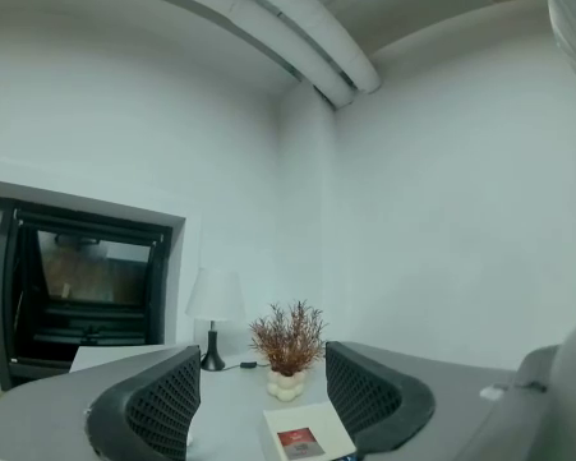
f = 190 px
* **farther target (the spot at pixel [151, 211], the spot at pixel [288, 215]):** the spot at pixel [288, 215]
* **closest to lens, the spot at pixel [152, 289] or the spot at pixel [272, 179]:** the spot at pixel [152, 289]
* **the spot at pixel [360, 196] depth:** 112.0 cm
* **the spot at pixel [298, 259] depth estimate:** 108.0 cm
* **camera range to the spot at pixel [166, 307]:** 85.3 cm
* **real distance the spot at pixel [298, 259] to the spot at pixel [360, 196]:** 52.3 cm
